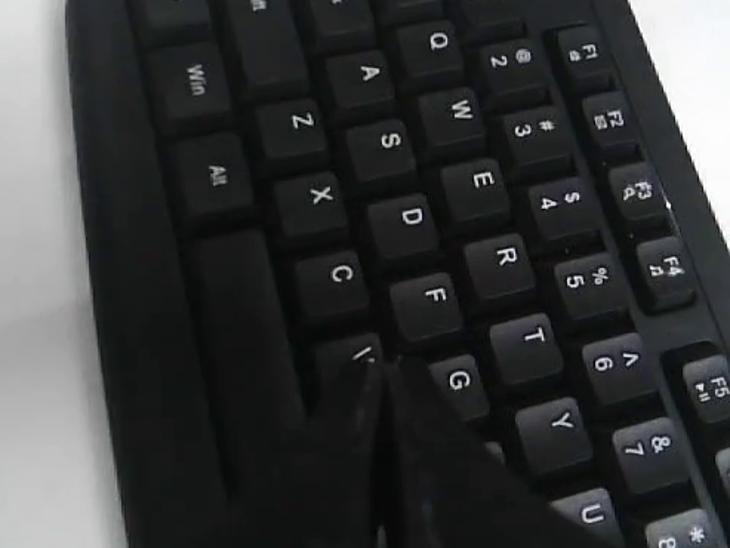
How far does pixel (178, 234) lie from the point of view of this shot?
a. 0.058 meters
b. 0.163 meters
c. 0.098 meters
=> b
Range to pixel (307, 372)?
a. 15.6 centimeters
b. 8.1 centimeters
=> a
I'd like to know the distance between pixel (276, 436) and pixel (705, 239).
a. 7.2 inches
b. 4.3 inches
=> b
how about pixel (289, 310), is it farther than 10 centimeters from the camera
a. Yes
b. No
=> a
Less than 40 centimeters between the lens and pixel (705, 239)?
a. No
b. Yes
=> b
